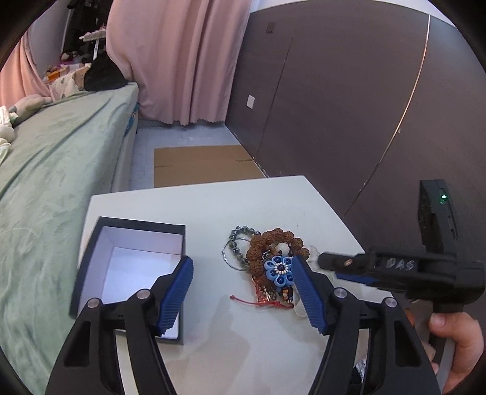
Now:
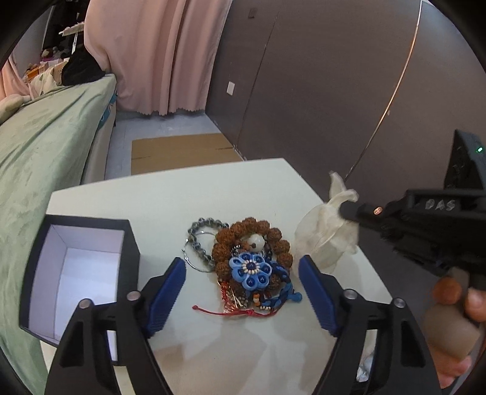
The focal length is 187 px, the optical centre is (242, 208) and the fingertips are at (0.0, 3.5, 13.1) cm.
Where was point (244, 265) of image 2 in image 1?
[276, 267]
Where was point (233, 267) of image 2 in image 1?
[267, 269]
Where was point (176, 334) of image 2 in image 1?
[215, 321]
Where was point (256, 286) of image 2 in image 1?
[285, 283]
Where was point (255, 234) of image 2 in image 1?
[282, 243]
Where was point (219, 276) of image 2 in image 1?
[253, 274]
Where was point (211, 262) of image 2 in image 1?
[247, 264]
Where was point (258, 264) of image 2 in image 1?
[287, 266]
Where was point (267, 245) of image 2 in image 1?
[291, 252]
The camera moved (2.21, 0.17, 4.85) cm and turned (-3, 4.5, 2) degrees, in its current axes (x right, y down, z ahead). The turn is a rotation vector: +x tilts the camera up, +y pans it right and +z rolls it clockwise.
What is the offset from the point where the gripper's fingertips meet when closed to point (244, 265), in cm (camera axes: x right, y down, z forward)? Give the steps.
Same point in image 1: (276, 267)
Lens distortion: too large to triangulate
Estimated depth ~ 16.5 cm
Right of the camera ~ 0.2 cm
Down from the camera ~ 5.2 cm
Offset = (right, down, depth) - fingertips = (0.2, 5.2, 16.5) - (0.0, 3.5, 13.1) = (0.2, 1.7, 3.4) cm
If I closed now, would that point be between the fingertips? no
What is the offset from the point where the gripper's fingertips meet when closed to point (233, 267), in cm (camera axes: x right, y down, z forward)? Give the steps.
Same point in image 1: (267, 269)
Lens distortion: small
Without the rotation = (267, 269) rotated by (3, -4.5, -2) degrees = (254, 257)
Shift in x = 254 - 233 = 21 px
Pixels from centre = 254 - 242 = 12 px
Depth = (focal length * move right - pixels from centre * move ahead) / shift = (187 * 2.21 - 12 * 4.85) / 21 = (413.27 - 58.2) / 21 = 355.07 / 21 = 16.9 cm
Right of the camera ~ -0.9 cm
Down from the camera ~ 5.6 cm
Offset = (right, down, depth) - fingertips = (-0.9, 5.6, 16.9) - (0.0, 3.5, 13.1) = (-0.9, 2.1, 3.8) cm
If I closed now, would that point be between the fingertips? no
